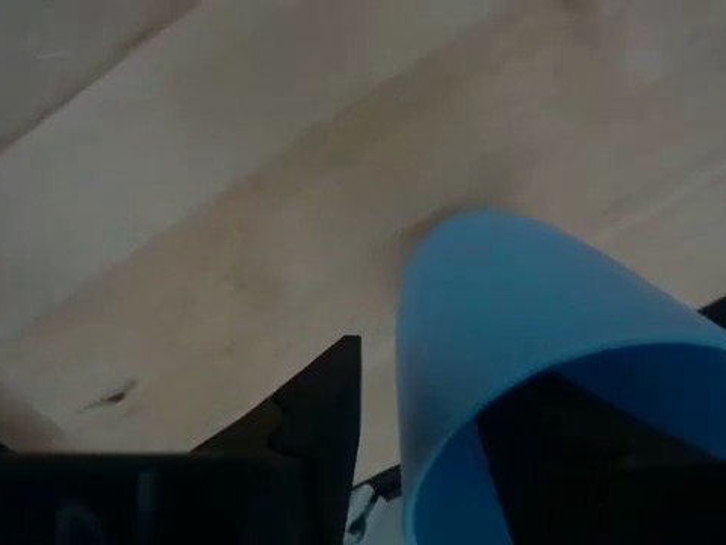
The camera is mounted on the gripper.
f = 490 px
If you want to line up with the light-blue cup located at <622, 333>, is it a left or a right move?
right
